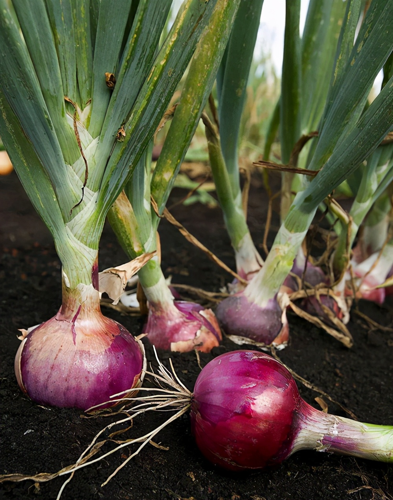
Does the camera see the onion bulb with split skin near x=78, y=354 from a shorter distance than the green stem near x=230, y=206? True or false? True
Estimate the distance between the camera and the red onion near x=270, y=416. 38.7cm
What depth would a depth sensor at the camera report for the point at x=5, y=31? 35.9cm
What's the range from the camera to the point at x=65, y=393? 41.1cm
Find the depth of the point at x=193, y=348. 50.0cm
